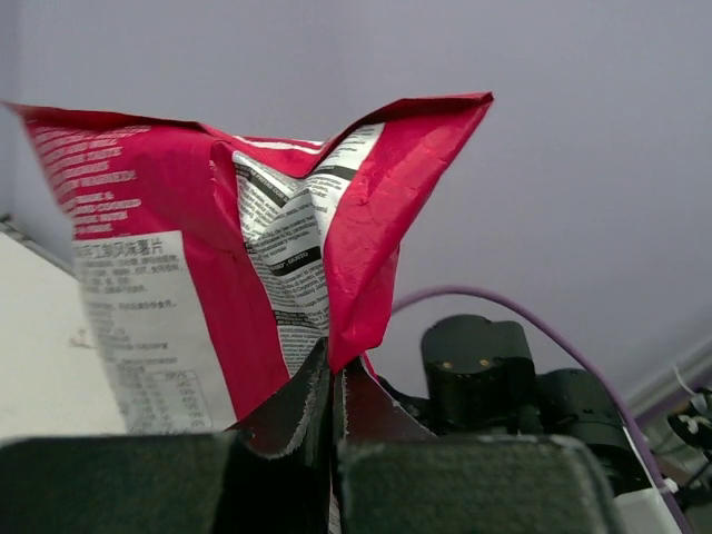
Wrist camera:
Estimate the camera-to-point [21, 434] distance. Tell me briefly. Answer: The estimated depth of point [21, 434] from the camera is 0.539 meters.
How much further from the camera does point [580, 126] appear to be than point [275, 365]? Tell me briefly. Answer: The extra depth of point [580, 126] over point [275, 365] is 0.316 meters.
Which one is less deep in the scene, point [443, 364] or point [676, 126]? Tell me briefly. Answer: Of the two, point [443, 364] and point [676, 126], the one nearest the camera is point [443, 364].
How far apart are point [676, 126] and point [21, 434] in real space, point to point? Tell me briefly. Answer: The estimated distance from point [21, 434] to point [676, 126] is 0.843 meters.
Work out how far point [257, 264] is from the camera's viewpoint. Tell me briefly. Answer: Point [257, 264] is at a depth of 0.142 meters.
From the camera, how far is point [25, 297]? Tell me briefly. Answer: Relative to the camera, point [25, 297] sits at a depth of 0.675 meters.
